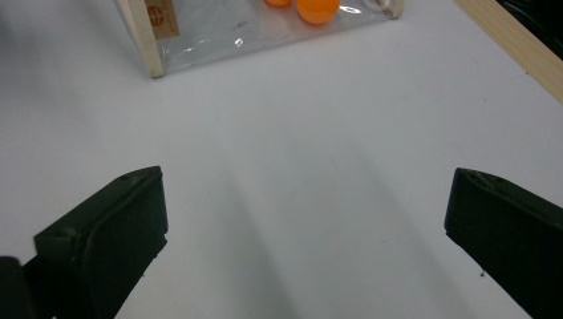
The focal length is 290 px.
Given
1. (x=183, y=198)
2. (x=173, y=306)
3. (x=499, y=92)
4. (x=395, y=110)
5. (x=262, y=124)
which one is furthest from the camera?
(x=499, y=92)

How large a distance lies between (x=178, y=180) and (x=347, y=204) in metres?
0.116

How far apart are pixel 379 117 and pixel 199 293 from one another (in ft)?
0.603

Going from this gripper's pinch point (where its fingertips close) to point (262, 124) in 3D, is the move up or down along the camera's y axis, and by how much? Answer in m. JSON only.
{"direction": "up", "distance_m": 0.033}

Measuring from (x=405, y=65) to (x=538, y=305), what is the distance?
0.795 feet

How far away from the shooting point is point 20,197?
0.175 meters

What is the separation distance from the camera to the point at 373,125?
233 mm

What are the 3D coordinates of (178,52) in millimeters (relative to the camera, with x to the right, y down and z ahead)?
(-86, -89, 241)

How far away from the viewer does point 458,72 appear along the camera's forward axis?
0.273 metres

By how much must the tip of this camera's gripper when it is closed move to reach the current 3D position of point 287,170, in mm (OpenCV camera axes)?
(-4, 2, 93)

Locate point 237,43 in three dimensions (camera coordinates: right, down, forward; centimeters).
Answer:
(-3.9, -10.2, 25.3)

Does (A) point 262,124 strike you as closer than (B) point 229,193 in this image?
No

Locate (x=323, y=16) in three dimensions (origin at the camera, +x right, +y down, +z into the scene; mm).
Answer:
(39, -132, 266)

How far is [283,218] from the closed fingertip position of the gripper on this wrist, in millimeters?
85

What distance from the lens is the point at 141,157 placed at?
196 mm

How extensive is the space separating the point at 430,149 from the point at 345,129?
0.071m

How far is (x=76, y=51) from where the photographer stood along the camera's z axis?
228 mm

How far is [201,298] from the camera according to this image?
164mm

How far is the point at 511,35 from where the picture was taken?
1.118 feet

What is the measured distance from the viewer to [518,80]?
27.8 cm

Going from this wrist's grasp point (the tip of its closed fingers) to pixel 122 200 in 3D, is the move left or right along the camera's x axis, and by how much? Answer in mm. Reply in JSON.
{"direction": "left", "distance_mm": 45}

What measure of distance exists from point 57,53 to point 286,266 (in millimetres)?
237

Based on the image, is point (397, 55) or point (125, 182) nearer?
point (125, 182)

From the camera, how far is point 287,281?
0.174m

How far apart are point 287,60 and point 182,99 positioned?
9.5cm

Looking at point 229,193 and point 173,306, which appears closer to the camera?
point 173,306

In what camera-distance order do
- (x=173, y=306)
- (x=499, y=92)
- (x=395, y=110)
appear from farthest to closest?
(x=499, y=92) → (x=395, y=110) → (x=173, y=306)
